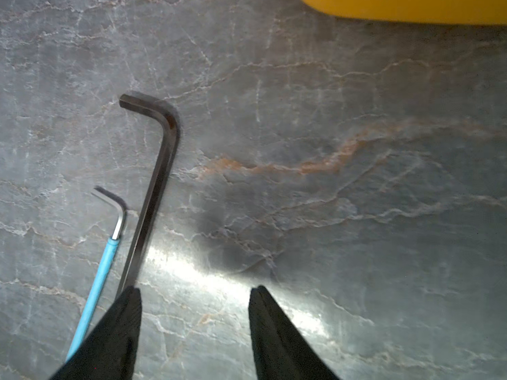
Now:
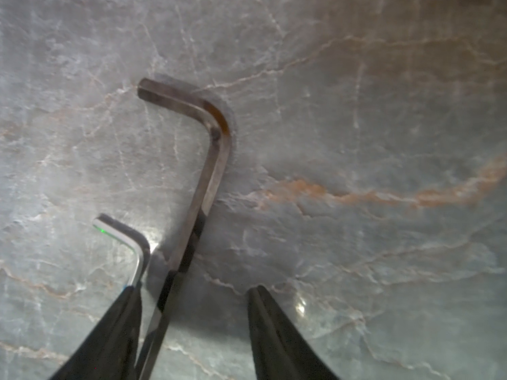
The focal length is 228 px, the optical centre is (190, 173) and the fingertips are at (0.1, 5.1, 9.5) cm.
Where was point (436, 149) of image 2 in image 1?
[310, 133]
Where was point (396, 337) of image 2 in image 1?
[295, 269]
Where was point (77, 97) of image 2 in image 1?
[83, 108]
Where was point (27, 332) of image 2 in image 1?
[46, 274]
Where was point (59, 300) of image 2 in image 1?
[68, 249]
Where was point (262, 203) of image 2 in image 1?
[201, 175]
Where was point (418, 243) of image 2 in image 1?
[304, 199]
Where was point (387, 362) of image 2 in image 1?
[289, 289]
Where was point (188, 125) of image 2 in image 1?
[153, 124]
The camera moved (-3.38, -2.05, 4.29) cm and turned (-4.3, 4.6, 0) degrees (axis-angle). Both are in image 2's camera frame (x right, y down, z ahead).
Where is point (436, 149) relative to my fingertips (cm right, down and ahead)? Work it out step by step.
In image 1: (310, 133)
Lens distortion: small
With the camera's turn undone = (310, 133) rotated by (4.3, -4.6, 0) degrees = (289, 117)
Parallax in x = 289 - 436 = -147 px
Pixels from centre = 289 - 190 = 99 px
Depth = (focal length × move right - pixels from centre × move ahead) / parallax = (228 × (-3.38) - 99 × 4.29) / (-147) = (-770.64 - 424.71) / (-147) = -1195.35 / (-147) = 8.1 cm
Right of the camera = (x - centre x) × depth / focal length = (436 - 190) × 8.1 / 228 = 8.7 cm
Down from the camera = (y - centre y) × depth / focal length = (149 - 173) × 8.1 / 228 = -0.9 cm
Offset = (right, down, depth) - fingertips = (8.7, -0.9, 8.1) - (0.1, 5.1, 9.5) = (8.6, -6.0, -1.4) cm
If I closed now, would that point be between the fingertips? no
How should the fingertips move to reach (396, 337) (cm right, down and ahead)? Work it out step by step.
In image 1: (295, 269)
Lens distortion: small
With the camera's turn undone = (295, 269) rotated by (4.3, -4.6, 0) degrees = (271, 247)
Parallax in x = 271 - 396 = -125 px
Pixels from centre = 271 - 190 = 81 px
Depth = (focal length × move right - pixels from centre × move ahead) / parallax = (228 × (-3.38) - 81 × 4.29) / (-125) = (-770.64 - 347.49) / (-125) = -1118.13 / (-125) = 8.9 cm
Right of the camera ≈ 8.0 cm
Down from the camera ≈ 6.1 cm
Offset = (right, down, depth) - fingertips = (8.0, 6.1, 8.9) - (0.1, 5.1, 9.5) = (7.9, 1.0, -0.6) cm
If I closed now, would that point be between the fingertips? no
